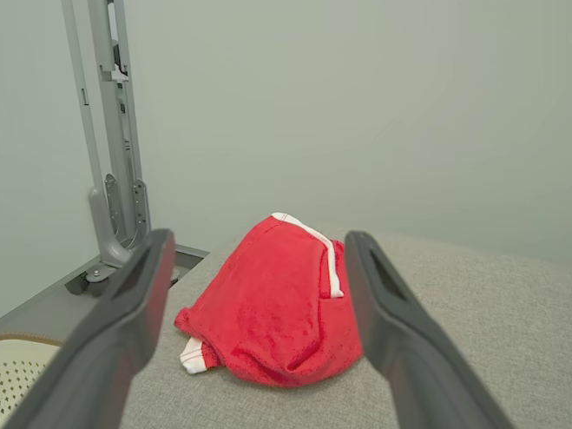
Depth of the garment near (272,304) from the viewer?
0.330 m
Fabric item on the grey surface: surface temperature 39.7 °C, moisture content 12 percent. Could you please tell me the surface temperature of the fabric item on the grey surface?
The fabric item's surface temperature is 39.7 °C.
Measured from the camera, is the surface at (178,392) farther than the surface at (148,280)?
yes
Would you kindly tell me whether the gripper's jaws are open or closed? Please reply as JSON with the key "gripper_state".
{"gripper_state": "open"}
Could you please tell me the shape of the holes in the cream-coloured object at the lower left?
Small and round
Distance of the surface at (174,128) from the lens?
0.937 m
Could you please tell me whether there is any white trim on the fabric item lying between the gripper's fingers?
Yes, there is.
